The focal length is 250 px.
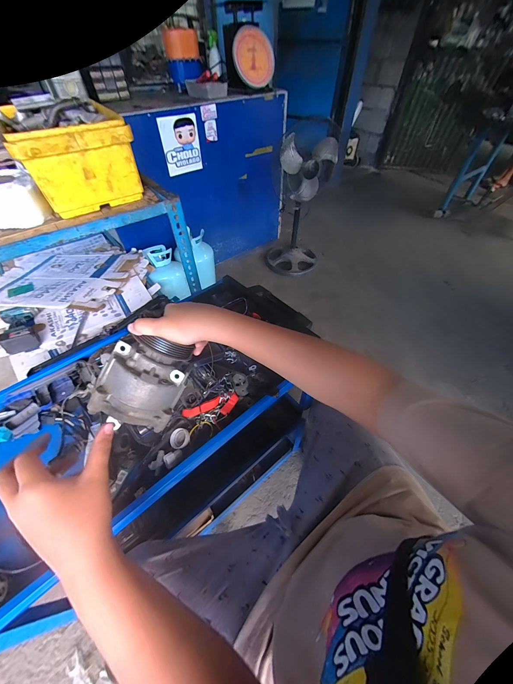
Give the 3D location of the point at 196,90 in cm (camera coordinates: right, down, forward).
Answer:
(-28.5, -120.4, 118.5)

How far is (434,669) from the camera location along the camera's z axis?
0.523ft

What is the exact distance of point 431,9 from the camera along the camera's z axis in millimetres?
1591

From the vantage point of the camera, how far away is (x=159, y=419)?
38.2cm

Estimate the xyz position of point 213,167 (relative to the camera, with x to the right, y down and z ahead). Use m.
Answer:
(-0.239, -0.980, 1.387)

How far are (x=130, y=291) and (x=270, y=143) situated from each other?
119.1 centimetres

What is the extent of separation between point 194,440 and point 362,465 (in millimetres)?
324

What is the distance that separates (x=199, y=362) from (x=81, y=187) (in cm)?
38.8

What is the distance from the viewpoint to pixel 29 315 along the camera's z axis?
107.0 cm

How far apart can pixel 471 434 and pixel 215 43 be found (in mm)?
1954

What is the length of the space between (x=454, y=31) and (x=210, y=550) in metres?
2.97

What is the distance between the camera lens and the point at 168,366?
38.2 centimetres

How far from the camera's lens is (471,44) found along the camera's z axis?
1549mm

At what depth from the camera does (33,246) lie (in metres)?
0.42

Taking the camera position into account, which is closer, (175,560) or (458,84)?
(175,560)

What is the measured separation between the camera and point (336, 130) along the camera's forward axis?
7.226ft

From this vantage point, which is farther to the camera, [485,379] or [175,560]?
[485,379]

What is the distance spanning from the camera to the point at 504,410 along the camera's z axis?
136.5 centimetres

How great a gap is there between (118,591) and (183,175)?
1.61m

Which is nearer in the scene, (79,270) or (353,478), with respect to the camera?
(353,478)

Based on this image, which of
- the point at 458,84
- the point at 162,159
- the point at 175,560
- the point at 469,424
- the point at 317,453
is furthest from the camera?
the point at 458,84

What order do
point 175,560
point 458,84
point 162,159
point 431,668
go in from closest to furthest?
point 431,668 → point 175,560 → point 162,159 → point 458,84

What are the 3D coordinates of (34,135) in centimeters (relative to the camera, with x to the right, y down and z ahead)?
(-33.8, -31.5, 37.7)
